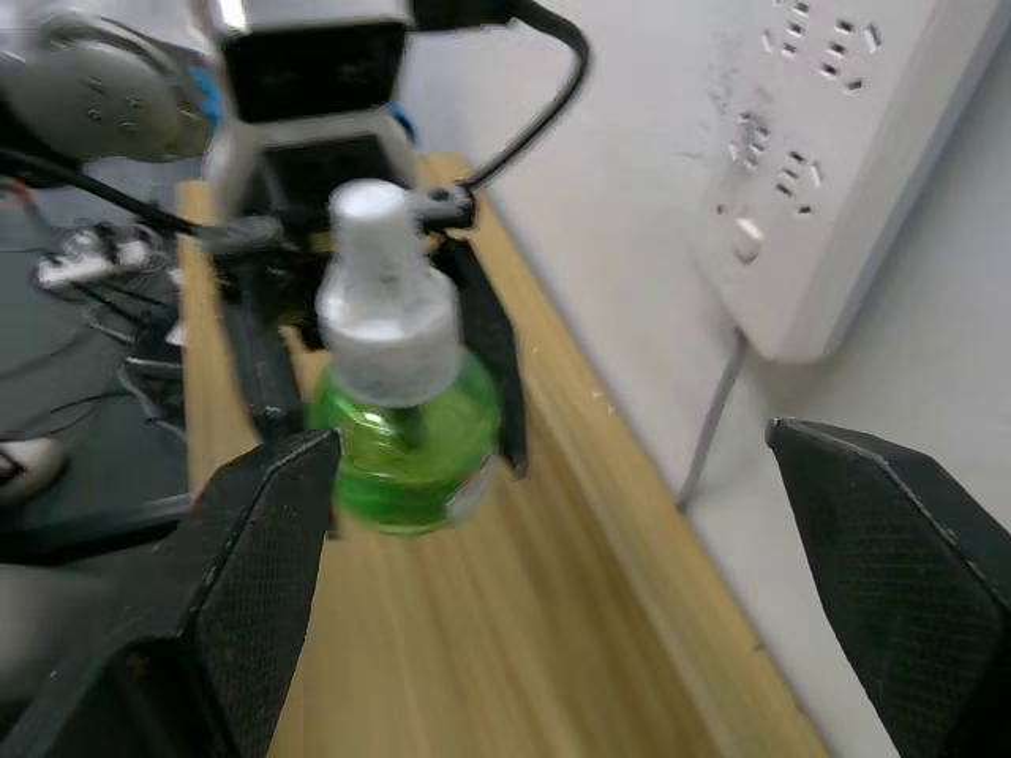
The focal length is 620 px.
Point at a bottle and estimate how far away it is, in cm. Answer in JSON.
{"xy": [405, 394], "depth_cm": 14.0}
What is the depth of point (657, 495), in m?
0.407
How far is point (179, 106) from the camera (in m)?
0.236
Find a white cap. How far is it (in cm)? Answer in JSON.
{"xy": [387, 308], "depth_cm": 12.5}
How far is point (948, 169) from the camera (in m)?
0.204
